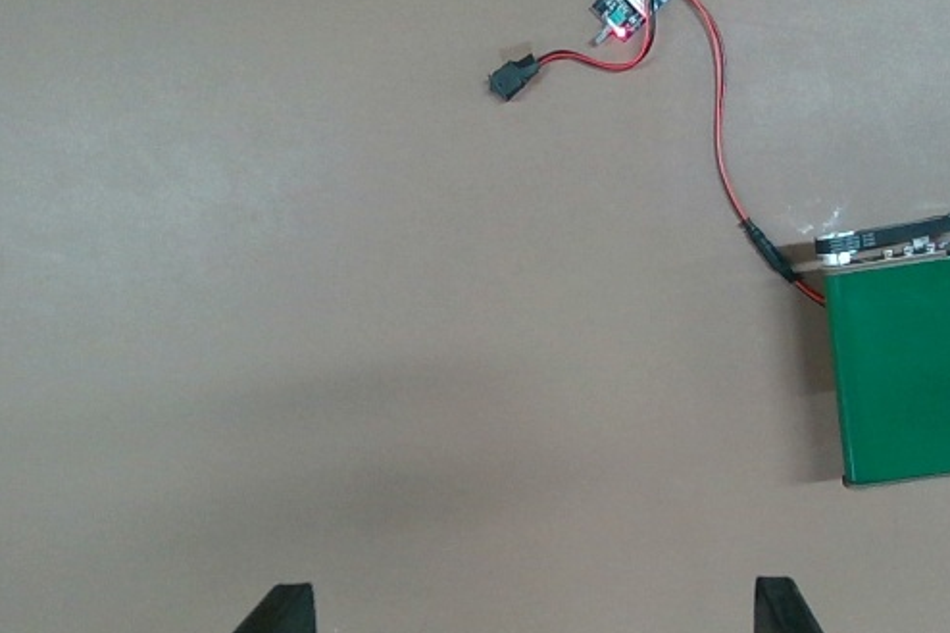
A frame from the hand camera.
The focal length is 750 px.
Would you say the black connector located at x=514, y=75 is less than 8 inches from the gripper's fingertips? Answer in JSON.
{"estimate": false}
